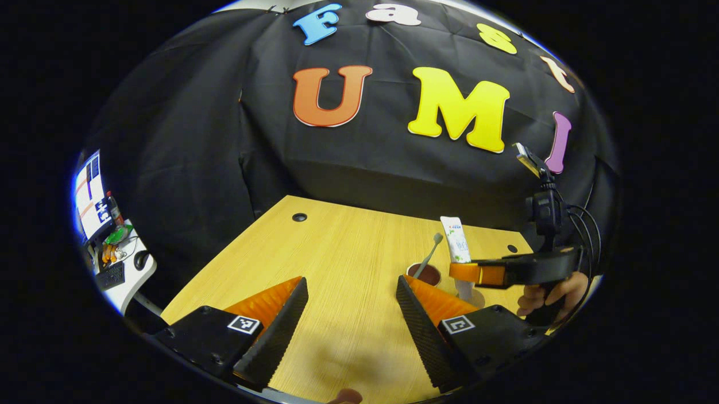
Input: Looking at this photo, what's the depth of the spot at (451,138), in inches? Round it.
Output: 20 inches
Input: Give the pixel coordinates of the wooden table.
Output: (335,253)
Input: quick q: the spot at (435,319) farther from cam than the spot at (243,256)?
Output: no
